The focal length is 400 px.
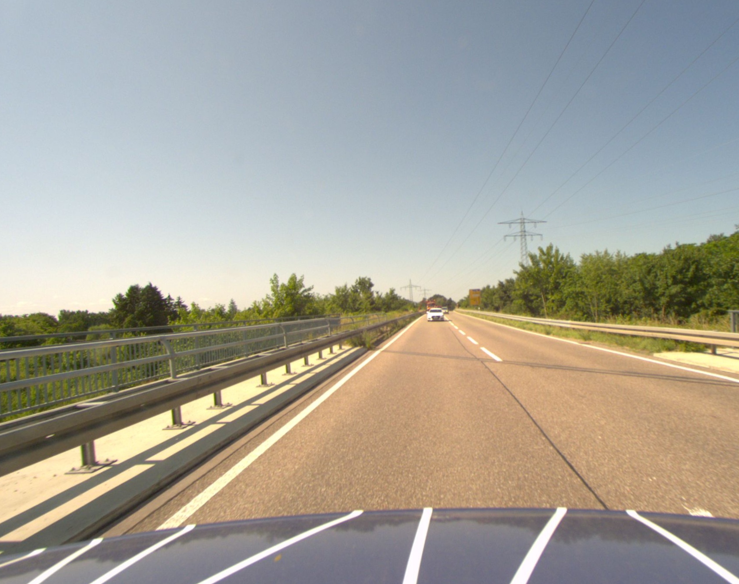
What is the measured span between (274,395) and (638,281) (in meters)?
27.6

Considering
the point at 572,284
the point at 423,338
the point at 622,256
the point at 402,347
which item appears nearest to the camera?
the point at 402,347

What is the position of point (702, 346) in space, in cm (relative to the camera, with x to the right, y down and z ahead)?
(815, 132, 852)

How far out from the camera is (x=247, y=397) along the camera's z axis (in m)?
7.79

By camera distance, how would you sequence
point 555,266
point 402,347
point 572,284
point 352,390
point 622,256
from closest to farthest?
1. point 352,390
2. point 402,347
3. point 572,284
4. point 555,266
5. point 622,256

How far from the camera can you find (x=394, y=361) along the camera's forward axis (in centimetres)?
1231

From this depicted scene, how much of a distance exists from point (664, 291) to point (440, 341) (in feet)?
57.1

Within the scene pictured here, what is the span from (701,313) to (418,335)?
19650 mm

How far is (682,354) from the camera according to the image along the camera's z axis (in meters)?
9.35

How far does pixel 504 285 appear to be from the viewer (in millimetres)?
68766

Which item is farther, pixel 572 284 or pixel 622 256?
pixel 622 256

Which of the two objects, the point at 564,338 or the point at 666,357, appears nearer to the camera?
the point at 666,357

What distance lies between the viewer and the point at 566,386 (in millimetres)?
7695

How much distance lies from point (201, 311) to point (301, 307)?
6390mm

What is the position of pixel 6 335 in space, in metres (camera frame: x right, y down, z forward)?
(-60.40, 7.56, 77.12)

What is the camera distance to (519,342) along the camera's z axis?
17912 millimetres

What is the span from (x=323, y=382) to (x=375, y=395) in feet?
5.54

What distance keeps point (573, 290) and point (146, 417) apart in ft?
109

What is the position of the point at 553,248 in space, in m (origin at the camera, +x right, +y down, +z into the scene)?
(19.64, -4.68, 39.93)

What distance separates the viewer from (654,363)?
9.70m

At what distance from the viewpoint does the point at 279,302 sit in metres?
29.6

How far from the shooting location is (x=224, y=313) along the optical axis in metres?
32.0

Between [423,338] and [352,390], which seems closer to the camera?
[352,390]
